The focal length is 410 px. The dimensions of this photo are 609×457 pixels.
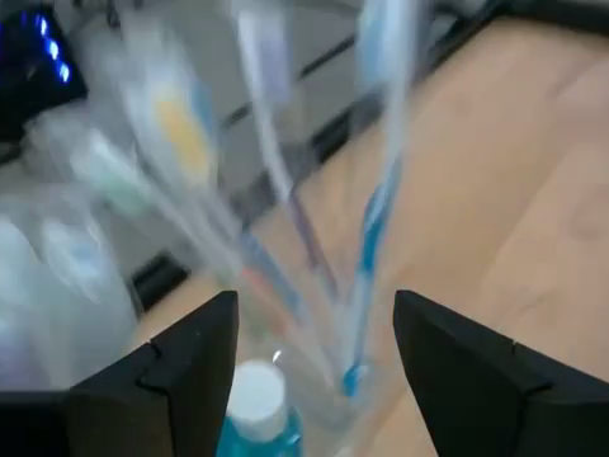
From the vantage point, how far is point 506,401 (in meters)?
0.064

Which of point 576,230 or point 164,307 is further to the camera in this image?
point 576,230

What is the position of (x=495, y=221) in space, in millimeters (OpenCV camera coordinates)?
(140, -5, 313)

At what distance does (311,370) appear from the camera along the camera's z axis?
0.239m

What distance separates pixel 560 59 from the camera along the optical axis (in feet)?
1.520

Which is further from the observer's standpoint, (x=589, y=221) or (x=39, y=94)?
(x=39, y=94)

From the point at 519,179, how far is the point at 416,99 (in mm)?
136

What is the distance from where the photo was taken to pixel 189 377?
2.61 inches

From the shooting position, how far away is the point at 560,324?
25.7 centimetres

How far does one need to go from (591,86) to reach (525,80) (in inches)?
2.33

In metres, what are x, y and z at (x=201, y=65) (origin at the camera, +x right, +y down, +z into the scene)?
(-0.547, -0.859, 2.135)

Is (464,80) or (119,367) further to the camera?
(464,80)

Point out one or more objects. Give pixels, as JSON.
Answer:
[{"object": "brushes", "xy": [374, 216]}]

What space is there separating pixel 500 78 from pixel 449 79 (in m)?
0.051

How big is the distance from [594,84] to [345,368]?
39.6 centimetres

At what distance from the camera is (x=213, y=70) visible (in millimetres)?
2097

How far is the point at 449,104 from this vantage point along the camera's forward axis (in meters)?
0.415

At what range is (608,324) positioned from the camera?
10.06 inches
